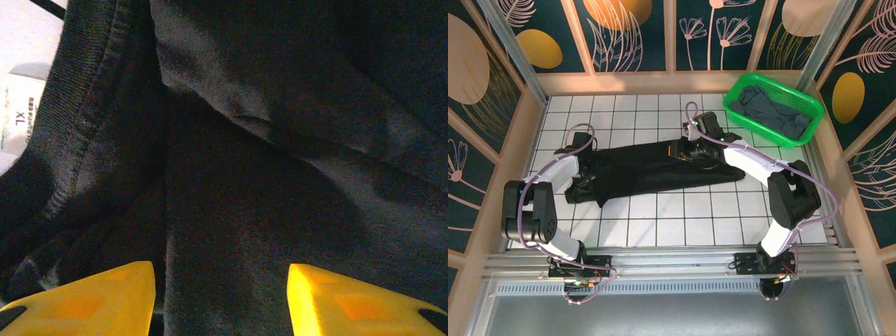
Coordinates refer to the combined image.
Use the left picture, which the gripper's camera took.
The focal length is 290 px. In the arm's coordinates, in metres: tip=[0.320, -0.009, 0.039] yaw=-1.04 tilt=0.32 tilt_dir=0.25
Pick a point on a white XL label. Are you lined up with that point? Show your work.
White XL label: at (18, 124)
Where the gripper would land: (216, 254)
Offset right in the picture ≈ -0.075 m
Offset up in the picture ≈ 0.049 m
Picture right, in the arm's axes = (cos(yaw), sin(yaw)) = (cos(-1.04), sin(-1.04)) = (0.506, -0.862)
Picture up, in the arm's axes = (-sin(yaw), cos(yaw)) = (0.862, 0.506)
Move = offset right × picture right + offset up × picture up = -0.075 × (0.506, -0.862) + 0.049 × (0.862, 0.506) = (0.004, 0.089) m
Goal = tip + move = (0.320, -0.009) + (0.004, 0.089) = (0.324, 0.080) m
Distance to move = √(0.004² + 0.089²) = 0.089 m
Lined up (within 0.02 m)? 0.089 ≥ 0.02, so no
